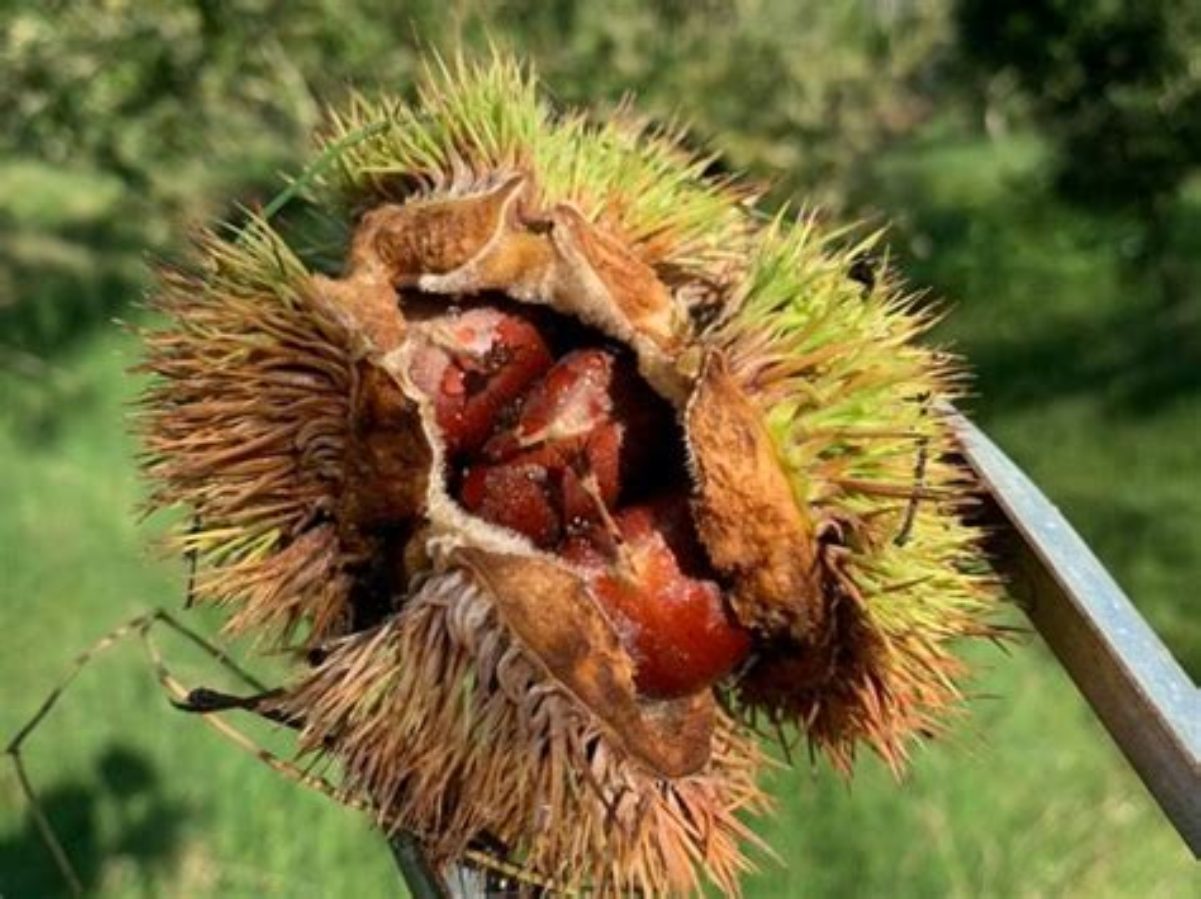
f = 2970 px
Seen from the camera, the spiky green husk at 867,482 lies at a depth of 31.0 centimetres.
